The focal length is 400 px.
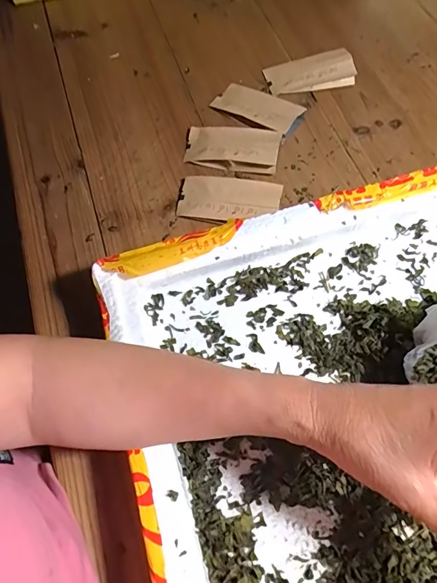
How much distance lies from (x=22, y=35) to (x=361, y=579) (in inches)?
27.90

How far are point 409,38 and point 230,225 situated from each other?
17.29 inches

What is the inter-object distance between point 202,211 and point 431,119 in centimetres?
31.8

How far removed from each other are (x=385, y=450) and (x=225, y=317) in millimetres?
181

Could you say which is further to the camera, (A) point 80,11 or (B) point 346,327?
(A) point 80,11

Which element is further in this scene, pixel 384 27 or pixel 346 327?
pixel 384 27

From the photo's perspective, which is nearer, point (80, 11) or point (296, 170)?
point (296, 170)

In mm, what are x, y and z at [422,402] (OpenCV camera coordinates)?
(118, 64, 230)

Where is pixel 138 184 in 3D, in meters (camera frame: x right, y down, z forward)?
(-0.091, -0.121, 0.451)

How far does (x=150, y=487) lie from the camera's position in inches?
11.26

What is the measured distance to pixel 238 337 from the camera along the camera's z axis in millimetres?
359

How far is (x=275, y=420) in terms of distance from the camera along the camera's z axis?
0.248 metres

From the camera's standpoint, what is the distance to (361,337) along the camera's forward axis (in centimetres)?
35.0

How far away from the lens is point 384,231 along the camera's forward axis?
396mm

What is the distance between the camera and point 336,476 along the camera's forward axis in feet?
1.004

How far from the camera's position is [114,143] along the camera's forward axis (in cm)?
48.9

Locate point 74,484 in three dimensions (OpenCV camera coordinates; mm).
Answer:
(-121, 162, 335)

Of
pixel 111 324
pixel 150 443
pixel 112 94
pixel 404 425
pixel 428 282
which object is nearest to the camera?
pixel 404 425

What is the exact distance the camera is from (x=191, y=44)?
575mm

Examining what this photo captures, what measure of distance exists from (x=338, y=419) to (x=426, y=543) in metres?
0.145

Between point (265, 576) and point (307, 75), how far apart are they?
21.16 inches

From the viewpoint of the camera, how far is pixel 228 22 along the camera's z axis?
0.584 metres

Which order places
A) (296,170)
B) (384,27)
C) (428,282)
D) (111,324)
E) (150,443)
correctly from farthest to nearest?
(384,27) → (296,170) → (428,282) → (111,324) → (150,443)
